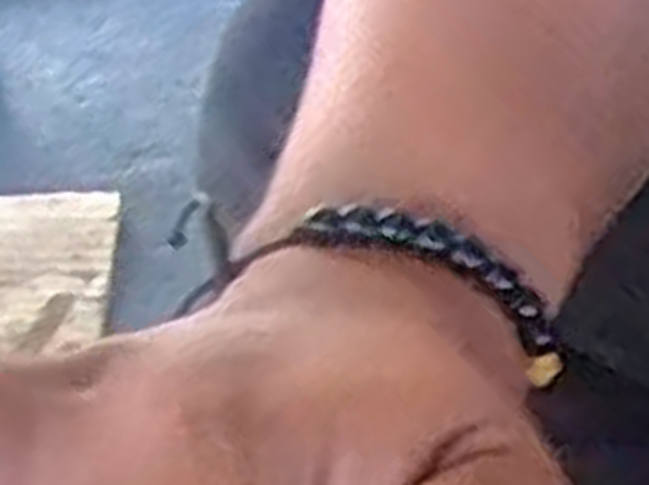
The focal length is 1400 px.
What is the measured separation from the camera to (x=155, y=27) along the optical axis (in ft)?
2.658

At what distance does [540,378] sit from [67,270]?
44.2 cm

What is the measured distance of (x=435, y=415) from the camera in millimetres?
186

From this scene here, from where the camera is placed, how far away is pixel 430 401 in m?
0.189

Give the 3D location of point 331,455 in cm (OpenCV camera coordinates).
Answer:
(0.1, 2.7, 17.8)

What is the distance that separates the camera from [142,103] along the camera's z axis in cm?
75.6

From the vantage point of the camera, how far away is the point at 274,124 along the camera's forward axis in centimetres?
48.1

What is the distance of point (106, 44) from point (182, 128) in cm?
8.4

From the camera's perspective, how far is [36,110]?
2.475 ft

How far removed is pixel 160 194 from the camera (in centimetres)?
70.3

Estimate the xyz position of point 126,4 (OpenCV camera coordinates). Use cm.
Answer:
(-11.7, -14.1, 81.8)

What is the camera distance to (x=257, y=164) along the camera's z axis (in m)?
0.482

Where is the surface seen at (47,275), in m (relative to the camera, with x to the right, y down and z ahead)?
(-0.132, 0.016, 0.660)

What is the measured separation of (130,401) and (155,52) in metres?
0.628

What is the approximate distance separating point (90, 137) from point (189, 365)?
1.853 feet

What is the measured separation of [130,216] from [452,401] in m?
0.512

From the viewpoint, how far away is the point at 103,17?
80.6 cm
